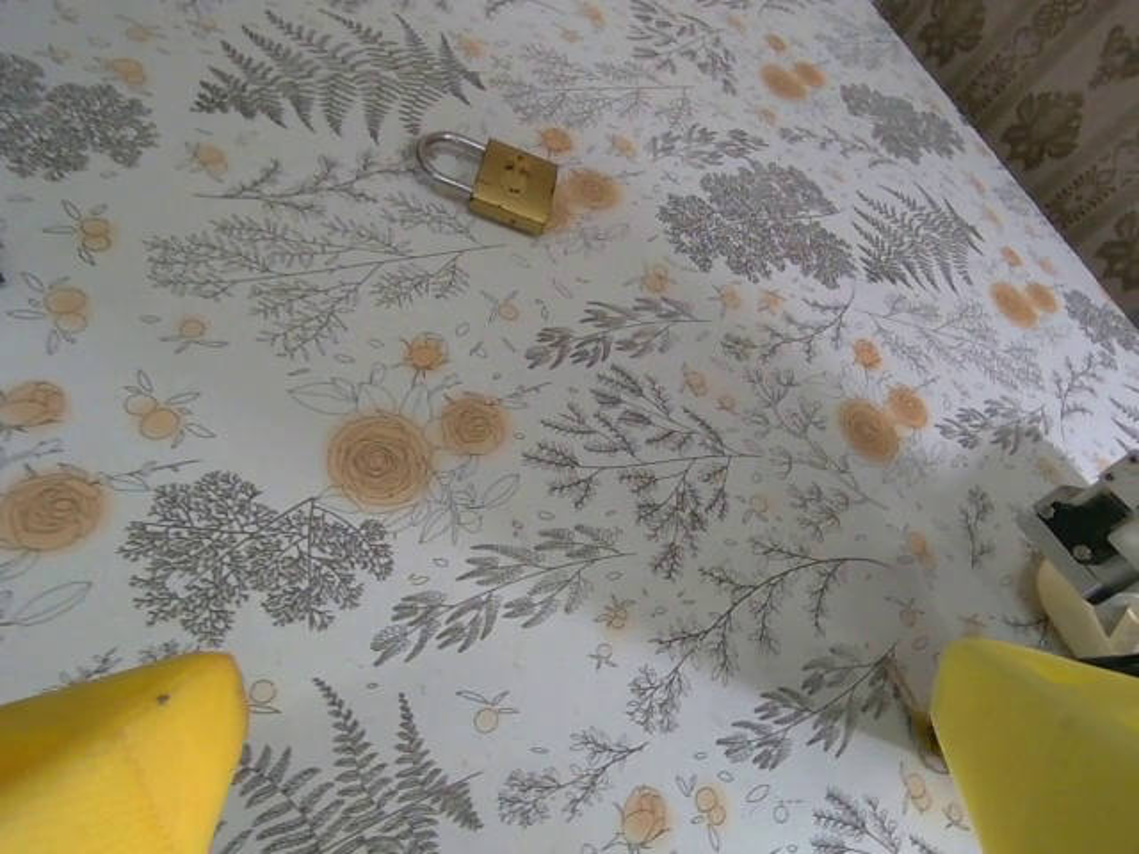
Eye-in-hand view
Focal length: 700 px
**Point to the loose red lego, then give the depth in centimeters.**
No loose red lego in view

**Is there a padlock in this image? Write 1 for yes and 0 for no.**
1

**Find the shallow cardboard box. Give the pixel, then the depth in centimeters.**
Shallow cardboard box not visible

